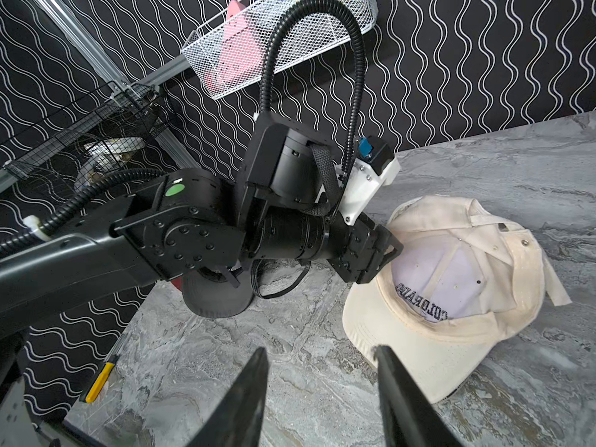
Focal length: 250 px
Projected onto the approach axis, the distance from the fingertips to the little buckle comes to 210 millimeters.
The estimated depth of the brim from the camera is 313 millimeters.
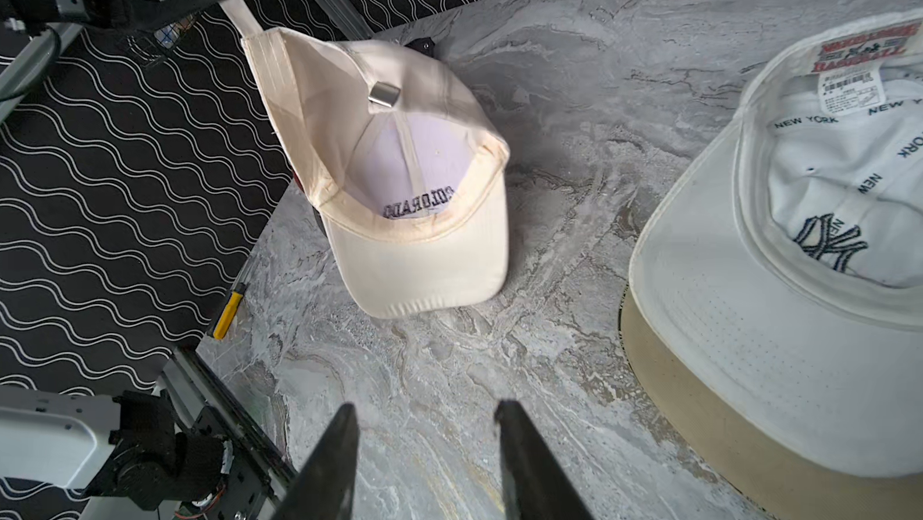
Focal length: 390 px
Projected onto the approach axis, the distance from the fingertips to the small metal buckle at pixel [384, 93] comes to 286 millimeters.
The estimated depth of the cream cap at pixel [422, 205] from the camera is 393 millimeters.
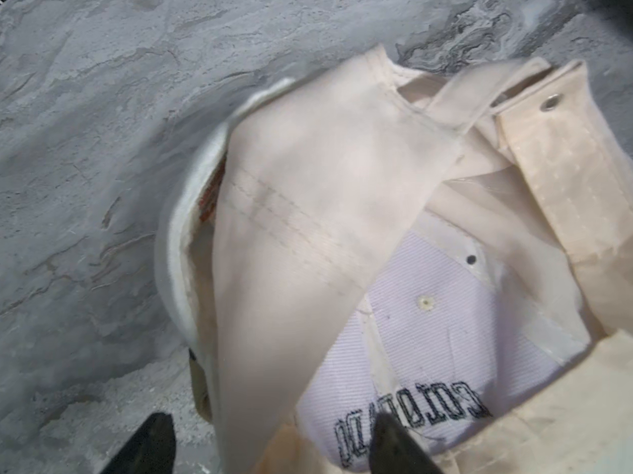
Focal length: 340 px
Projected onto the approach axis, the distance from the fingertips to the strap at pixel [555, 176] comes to 107 millimeters.
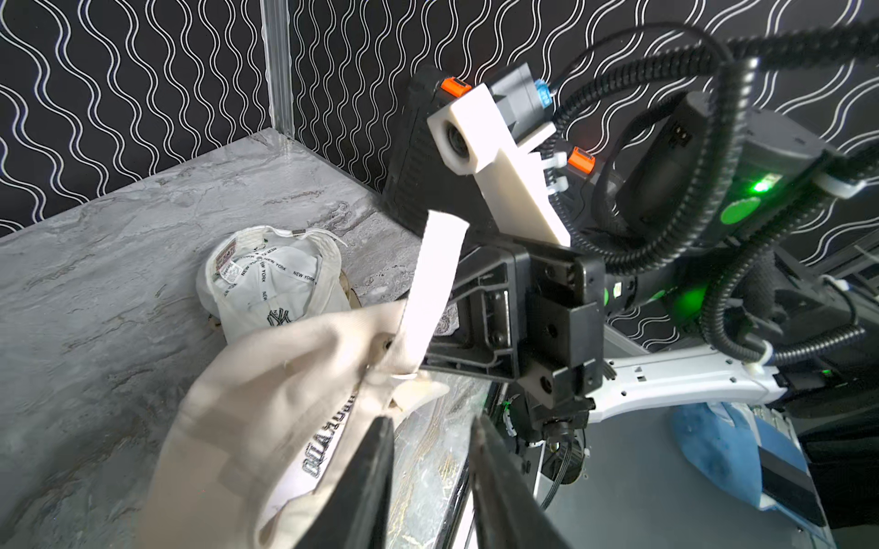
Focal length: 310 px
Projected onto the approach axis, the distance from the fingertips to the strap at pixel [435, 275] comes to 44 millimeters.
